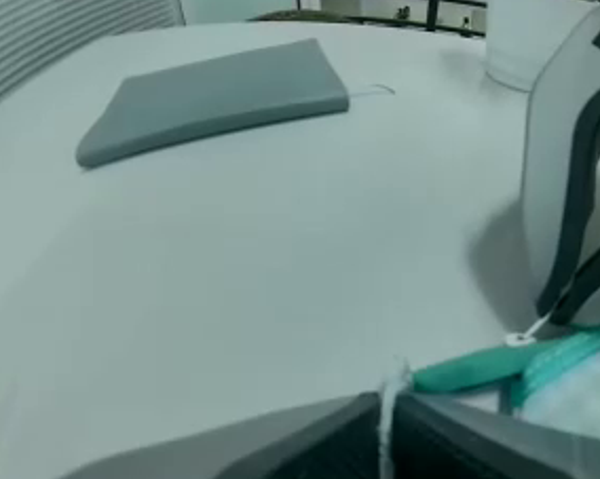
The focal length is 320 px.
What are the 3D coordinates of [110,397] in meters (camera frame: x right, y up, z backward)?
(-0.083, -0.066, -0.126)

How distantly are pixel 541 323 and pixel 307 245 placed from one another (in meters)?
0.11

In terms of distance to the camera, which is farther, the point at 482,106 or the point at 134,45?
the point at 134,45

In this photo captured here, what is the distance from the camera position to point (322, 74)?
26.0 cm

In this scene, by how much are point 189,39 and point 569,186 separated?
55.4 cm

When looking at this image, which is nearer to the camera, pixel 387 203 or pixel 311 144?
pixel 387 203

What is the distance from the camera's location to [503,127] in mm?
202

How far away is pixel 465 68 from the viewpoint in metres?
0.28

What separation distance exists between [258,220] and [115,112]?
209 millimetres

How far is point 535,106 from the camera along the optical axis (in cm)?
8.4

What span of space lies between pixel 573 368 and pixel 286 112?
0.24 metres

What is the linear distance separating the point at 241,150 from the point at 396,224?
12.3cm

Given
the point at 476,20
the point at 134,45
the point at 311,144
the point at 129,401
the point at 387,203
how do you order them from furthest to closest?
the point at 476,20, the point at 134,45, the point at 311,144, the point at 387,203, the point at 129,401

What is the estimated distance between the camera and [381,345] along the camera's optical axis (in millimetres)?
120

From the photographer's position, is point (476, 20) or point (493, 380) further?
point (476, 20)

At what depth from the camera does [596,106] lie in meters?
0.07

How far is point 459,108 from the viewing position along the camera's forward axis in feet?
0.74

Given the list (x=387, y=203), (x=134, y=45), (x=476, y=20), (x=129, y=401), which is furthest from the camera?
(x=476, y=20)

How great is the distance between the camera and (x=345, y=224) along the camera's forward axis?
16.4 cm

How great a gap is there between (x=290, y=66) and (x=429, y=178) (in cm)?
18.5

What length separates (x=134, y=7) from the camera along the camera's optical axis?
0.88 metres

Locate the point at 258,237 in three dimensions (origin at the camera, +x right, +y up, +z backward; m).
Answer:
(-0.021, 0.001, -0.169)

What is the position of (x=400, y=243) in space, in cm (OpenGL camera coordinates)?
(4.9, -0.2, -15.0)
